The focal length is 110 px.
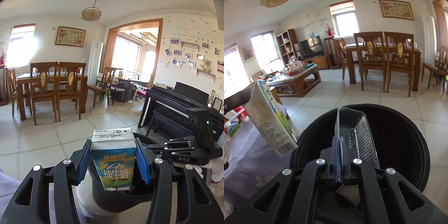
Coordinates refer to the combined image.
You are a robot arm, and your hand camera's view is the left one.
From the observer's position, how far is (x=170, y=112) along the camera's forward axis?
4.998ft

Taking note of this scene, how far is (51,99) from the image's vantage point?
1.52 m

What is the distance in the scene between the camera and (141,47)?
3984 mm

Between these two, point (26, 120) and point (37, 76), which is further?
point (26, 120)

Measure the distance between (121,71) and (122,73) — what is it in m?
0.07

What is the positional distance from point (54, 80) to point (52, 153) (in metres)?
1.05

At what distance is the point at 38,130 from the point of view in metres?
1.34

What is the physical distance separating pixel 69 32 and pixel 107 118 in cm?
298.0

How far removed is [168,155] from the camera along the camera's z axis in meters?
0.17

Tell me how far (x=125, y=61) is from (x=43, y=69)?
3.52 meters

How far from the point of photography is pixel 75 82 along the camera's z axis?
1653 mm

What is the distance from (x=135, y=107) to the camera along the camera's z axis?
122.67 inches

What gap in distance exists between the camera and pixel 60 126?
1546mm

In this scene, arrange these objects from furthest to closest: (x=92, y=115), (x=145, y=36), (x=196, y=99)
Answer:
1. (x=145, y=36)
2. (x=92, y=115)
3. (x=196, y=99)

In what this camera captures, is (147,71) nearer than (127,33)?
No

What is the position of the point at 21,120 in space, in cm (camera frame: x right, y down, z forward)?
(-165.1, 13.4, 141.5)

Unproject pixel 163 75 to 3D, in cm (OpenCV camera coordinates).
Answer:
(98.7, -71.8, 181.4)
